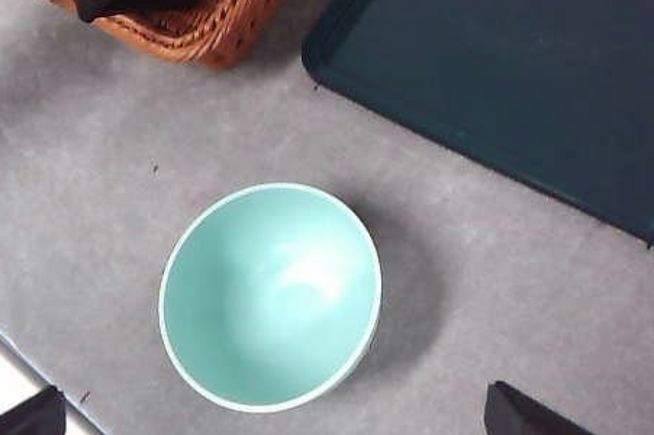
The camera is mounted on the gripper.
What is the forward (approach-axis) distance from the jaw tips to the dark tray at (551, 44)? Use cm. 28.9cm forward.
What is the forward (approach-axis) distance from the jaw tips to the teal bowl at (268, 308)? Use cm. 24.2cm forward.
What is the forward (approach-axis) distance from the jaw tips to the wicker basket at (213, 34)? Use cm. 30.8cm forward.
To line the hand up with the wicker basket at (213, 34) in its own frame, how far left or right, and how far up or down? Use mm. Go 37mm left and 50mm up.
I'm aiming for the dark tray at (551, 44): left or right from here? Right, as far as I can tell.
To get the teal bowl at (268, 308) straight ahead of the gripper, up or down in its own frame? The gripper should go down.
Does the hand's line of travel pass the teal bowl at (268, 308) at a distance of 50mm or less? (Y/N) N
